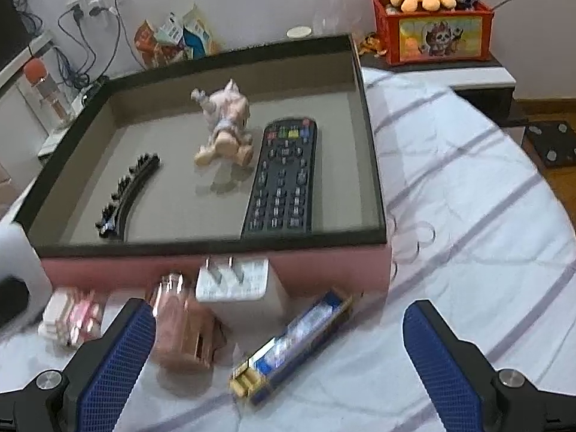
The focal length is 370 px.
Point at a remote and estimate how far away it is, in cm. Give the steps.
Pixel: (282, 193)
Endpoints: (254, 176), (312, 179)
Span in pixels = sqrt((312 - 254)^2 + (179 - 176)^2) = 58 px
Physical span: about 4.3 cm
Depth = focal length * physical span / span in pixels = 370 * 4.3 / 58 = 27.4 cm
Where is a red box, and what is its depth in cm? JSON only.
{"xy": [421, 36], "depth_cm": 88.5}
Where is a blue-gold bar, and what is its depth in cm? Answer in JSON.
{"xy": [285, 352], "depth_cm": 18.4}
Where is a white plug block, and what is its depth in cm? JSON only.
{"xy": [246, 295], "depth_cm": 18.1}
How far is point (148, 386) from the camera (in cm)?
20.1
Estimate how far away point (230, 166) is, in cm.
31.0
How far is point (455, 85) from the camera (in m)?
0.858
